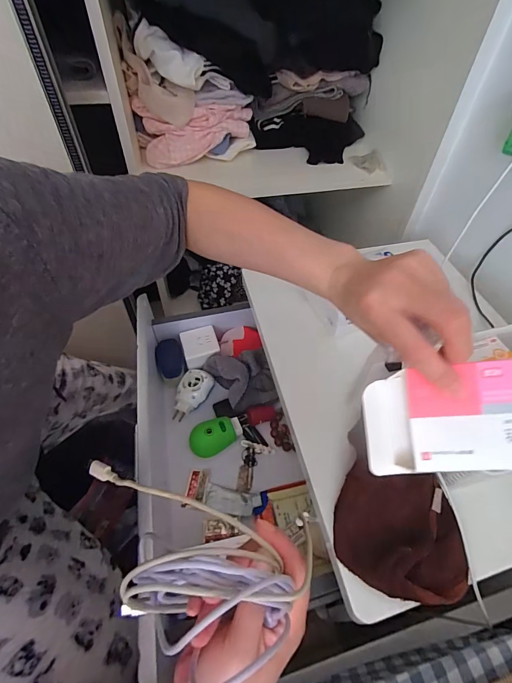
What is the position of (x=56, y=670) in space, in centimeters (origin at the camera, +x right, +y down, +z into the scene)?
(-20.4, 33.3, 41.3)

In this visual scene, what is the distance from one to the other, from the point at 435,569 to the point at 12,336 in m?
0.396

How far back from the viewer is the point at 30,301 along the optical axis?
8.94 inches

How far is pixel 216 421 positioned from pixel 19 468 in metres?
0.306

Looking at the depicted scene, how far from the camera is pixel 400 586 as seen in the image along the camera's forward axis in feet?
1.096

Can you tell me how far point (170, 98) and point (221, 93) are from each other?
10.6cm

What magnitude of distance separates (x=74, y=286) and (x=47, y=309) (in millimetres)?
26

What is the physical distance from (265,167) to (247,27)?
250 millimetres

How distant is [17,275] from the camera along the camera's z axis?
20.8 centimetres

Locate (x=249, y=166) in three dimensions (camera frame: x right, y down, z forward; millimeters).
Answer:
(-11, -397, 732)

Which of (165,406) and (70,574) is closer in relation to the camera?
(70,574)

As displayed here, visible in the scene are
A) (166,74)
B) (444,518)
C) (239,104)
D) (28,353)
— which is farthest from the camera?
(239,104)

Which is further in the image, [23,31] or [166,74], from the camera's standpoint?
[166,74]

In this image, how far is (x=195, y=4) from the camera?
0.534 m

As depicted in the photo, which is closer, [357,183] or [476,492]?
[476,492]

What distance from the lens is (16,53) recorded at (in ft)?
1.276

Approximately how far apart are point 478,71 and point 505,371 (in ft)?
1.870

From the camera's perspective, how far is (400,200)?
76.0 cm

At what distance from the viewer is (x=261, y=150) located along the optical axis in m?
0.762

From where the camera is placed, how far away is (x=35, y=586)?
45.6 centimetres

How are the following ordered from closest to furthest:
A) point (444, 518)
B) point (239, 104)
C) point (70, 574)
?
1. point (444, 518)
2. point (70, 574)
3. point (239, 104)

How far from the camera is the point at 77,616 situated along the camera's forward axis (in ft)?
1.453

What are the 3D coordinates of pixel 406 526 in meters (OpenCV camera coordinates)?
(0.148, 0.175, 0.352)
